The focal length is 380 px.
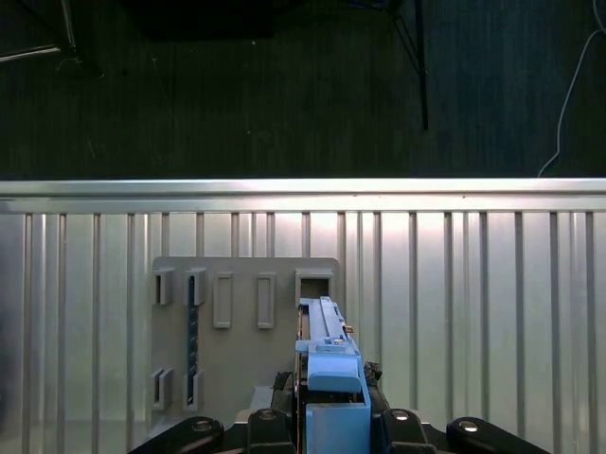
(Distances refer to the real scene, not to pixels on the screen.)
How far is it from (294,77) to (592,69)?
996 mm

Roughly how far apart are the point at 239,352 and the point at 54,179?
1174mm

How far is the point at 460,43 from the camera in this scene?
4.049ft

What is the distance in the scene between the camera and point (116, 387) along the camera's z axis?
0.417 m

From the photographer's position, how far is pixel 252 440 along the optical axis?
0.095 m

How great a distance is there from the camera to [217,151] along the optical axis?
123.1cm

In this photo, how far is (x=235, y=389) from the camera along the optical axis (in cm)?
40.5

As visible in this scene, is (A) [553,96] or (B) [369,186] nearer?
(B) [369,186]

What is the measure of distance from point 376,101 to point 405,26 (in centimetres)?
26.0

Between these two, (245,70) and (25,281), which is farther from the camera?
(245,70)

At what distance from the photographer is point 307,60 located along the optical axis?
1234 millimetres

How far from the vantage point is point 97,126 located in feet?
4.069

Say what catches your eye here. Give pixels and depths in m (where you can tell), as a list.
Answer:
- holder (237,275): 0.408 m
- table (474,312): 0.415 m
- disk (324,340)

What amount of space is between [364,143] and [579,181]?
0.846 meters

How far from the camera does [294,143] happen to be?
1.226m

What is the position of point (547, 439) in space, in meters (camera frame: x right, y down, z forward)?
(0.271, 0.230, 0.410)

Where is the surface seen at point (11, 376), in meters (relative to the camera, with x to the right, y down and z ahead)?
(-0.329, 0.165, 0.418)
